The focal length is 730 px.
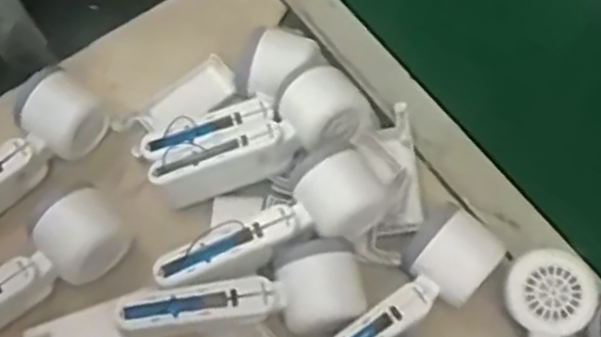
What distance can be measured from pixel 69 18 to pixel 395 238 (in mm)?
358

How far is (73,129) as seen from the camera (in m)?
0.546

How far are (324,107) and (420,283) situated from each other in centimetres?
14.1

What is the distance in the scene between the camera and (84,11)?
66.8 cm

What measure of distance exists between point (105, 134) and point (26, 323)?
15.7 cm

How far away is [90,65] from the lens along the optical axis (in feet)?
2.050

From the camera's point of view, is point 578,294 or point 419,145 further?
point 419,145

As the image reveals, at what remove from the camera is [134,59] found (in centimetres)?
63.0

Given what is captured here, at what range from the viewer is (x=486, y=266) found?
507 millimetres

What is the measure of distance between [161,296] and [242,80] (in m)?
0.187

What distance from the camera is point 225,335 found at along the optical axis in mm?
516

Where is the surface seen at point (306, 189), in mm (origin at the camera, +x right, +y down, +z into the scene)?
(4, 15, 509)

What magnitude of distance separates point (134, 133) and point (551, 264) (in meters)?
0.332

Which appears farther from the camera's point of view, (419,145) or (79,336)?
(419,145)

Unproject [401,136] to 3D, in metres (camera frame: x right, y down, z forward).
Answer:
(0.080, -0.026, 0.579)

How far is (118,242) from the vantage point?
1.761 ft

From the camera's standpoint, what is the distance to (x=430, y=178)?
0.571 meters

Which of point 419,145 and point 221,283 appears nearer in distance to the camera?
point 221,283

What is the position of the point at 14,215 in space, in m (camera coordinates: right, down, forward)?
(-0.223, 0.036, 0.572)

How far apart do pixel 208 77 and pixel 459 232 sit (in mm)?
246

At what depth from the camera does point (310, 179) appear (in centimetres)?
50.8
